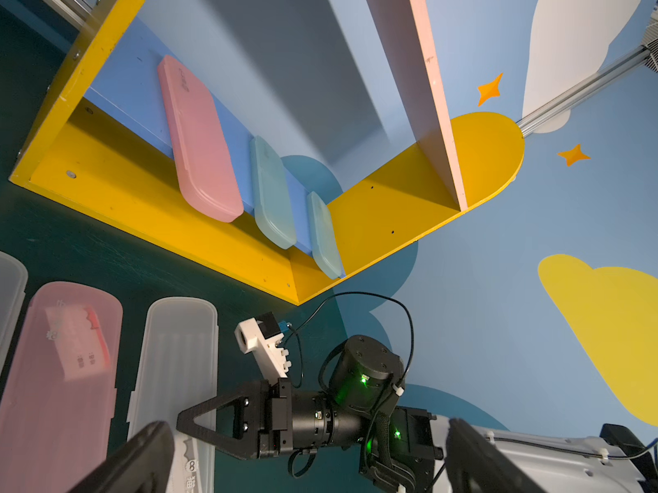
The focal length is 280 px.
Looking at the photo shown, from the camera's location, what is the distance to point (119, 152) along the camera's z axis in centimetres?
39.0

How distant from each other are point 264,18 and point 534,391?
0.89m

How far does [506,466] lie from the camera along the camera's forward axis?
0.07 m

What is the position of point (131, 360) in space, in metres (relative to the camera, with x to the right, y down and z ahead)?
(-0.220, 0.118, 0.283)

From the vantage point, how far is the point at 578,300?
667mm

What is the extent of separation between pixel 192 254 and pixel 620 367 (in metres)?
0.87

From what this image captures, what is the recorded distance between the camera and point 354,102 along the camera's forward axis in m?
0.64

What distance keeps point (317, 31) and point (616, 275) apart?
30.93 inches

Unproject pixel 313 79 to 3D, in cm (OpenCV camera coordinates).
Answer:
(-3.4, -30.9, 57.6)

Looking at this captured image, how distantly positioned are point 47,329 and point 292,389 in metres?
0.23

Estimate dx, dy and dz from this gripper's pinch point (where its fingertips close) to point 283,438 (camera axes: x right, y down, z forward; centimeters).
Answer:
(-3.7, 11.4, 15.8)

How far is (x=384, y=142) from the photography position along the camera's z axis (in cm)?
76.0

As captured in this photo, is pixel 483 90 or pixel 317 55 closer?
pixel 317 55

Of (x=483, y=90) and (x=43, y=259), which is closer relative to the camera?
(x=43, y=259)

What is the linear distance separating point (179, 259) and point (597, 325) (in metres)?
0.86

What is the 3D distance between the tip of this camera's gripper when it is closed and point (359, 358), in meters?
0.20

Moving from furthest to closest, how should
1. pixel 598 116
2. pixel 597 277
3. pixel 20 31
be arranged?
pixel 598 116 > pixel 597 277 > pixel 20 31

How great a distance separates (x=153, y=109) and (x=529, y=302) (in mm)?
839

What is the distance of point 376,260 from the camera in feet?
1.95

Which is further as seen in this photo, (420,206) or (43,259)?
(420,206)

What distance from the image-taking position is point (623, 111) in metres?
0.76

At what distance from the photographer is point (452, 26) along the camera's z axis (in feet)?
1.92

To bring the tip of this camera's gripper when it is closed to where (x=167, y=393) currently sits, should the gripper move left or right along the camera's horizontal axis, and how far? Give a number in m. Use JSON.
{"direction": "left", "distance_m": 0.164}

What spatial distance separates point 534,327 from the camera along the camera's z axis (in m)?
0.69

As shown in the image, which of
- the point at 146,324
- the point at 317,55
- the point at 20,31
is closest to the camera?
the point at 146,324

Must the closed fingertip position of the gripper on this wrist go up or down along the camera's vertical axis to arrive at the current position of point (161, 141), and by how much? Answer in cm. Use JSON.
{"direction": "up", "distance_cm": 15.9}

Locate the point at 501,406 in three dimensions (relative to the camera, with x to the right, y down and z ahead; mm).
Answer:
(408, 358, 663)
